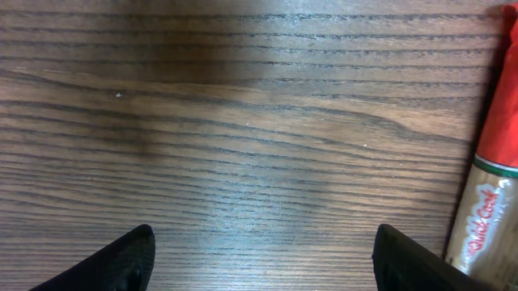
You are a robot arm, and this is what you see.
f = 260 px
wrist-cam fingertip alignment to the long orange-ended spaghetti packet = right by 120 mm and down by 38 mm
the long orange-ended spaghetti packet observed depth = 139 mm
